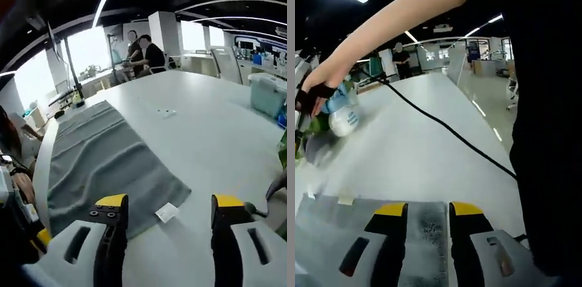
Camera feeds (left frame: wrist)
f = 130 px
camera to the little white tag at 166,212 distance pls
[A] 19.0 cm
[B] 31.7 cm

A

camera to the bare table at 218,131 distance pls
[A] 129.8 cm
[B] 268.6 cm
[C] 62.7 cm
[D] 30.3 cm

D

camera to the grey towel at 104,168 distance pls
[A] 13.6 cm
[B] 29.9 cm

B

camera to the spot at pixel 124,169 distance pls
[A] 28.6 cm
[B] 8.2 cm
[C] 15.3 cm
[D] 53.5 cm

A

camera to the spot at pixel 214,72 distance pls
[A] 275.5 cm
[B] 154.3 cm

A

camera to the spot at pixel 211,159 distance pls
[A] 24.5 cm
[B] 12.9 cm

A

